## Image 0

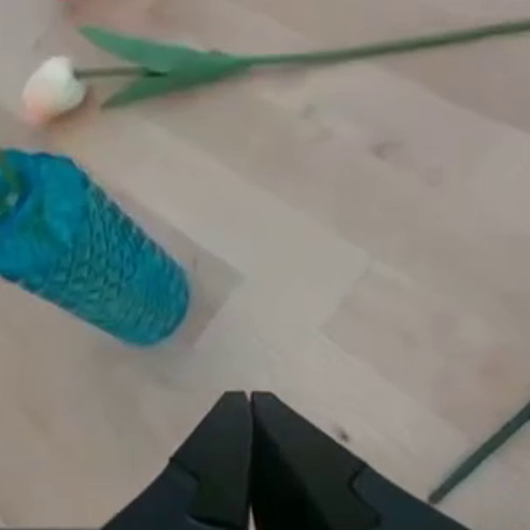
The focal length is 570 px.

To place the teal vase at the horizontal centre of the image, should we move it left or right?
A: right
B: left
A
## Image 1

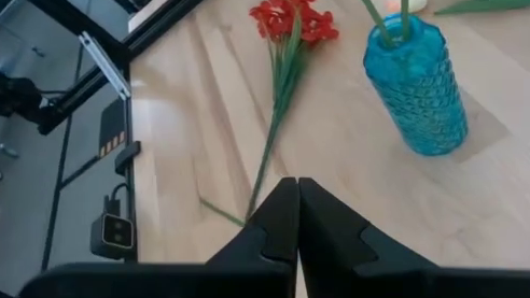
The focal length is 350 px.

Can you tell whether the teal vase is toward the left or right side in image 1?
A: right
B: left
A
